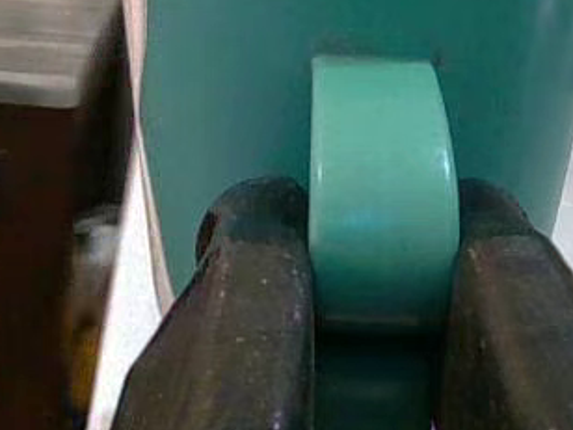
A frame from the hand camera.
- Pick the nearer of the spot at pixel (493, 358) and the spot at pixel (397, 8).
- The spot at pixel (493, 358)
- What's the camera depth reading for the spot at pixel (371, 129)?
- 0.082 metres
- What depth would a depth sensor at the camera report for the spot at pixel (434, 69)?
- 0.093 metres
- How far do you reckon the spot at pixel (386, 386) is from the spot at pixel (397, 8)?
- 0.045 metres
